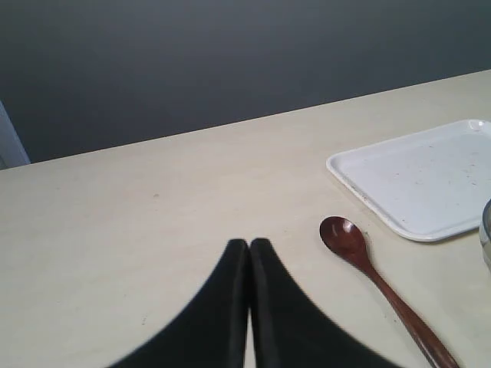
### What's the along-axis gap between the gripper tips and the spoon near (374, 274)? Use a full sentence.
The spoon near (374, 274) lies ahead of the gripper tips, along the gripper axis, by 19 cm.

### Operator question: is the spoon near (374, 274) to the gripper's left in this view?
no

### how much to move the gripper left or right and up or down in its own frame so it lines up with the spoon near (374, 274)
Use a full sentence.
To line the gripper up with the spoon near (374, 274) in its own frame, it should move 12 cm right and 14 cm down.

